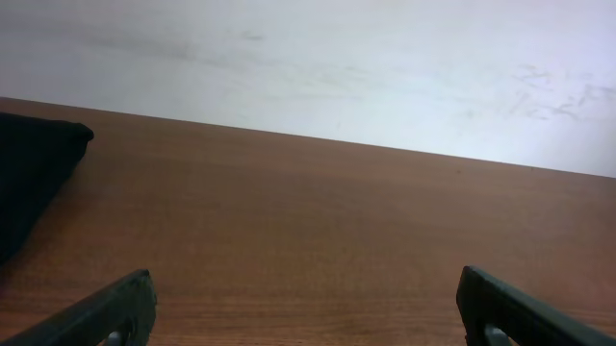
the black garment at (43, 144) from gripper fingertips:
38.0 cm
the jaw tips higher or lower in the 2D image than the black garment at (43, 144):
lower
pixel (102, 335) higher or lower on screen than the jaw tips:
lower
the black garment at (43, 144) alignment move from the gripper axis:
left by 28.8 cm; down by 4.7 cm
